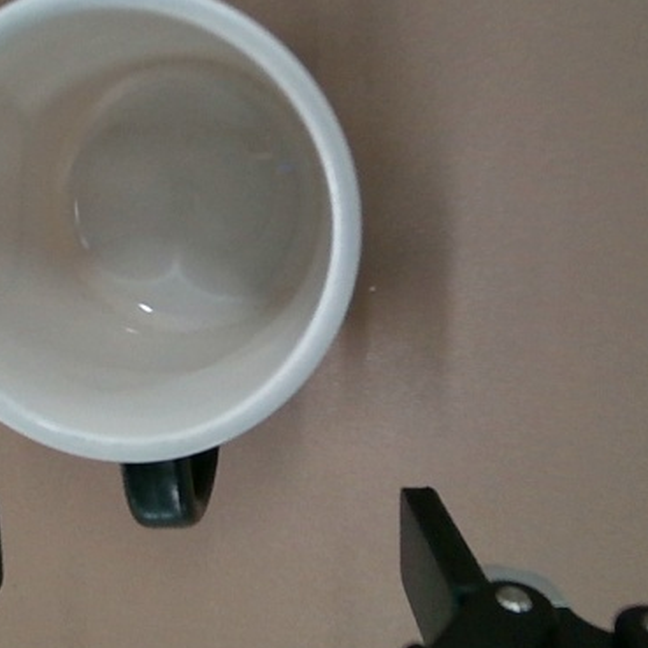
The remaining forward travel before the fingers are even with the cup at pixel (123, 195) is 65 mm.
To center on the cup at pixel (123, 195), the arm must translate left.
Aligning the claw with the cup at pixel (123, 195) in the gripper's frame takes 28 mm left and 71 mm up.
